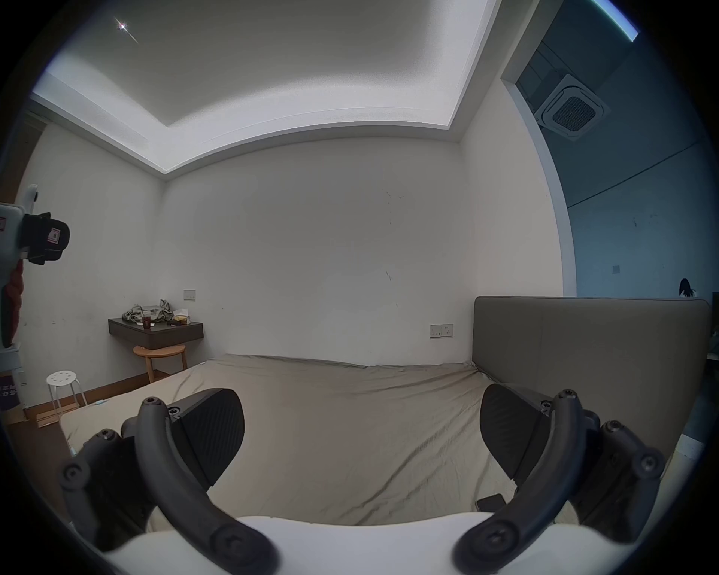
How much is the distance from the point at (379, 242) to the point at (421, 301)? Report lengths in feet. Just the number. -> 1.7
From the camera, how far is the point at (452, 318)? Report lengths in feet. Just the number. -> 4.7
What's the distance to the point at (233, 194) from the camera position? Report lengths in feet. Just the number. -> 5.2
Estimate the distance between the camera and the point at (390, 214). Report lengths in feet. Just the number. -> 4.9
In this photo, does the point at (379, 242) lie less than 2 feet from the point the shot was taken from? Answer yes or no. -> No
